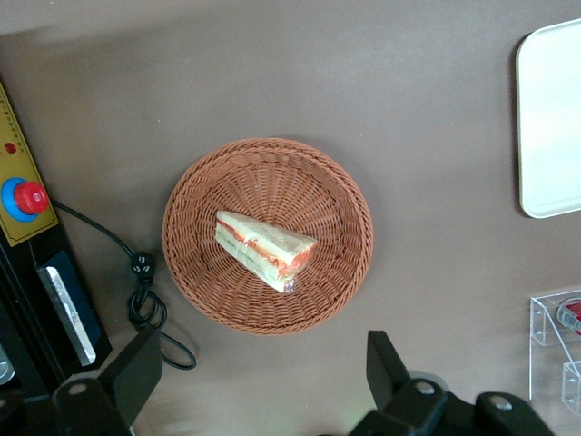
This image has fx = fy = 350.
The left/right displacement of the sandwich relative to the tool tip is 0.022 metres to the left.
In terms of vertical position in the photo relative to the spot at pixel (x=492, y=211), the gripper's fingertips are further down.
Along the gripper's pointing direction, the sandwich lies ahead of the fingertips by 0.282 metres.
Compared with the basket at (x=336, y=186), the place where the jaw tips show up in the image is lower.
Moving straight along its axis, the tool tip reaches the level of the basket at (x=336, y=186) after 0.332 metres.
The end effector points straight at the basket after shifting 0.074 metres to the right and 0.047 metres up.
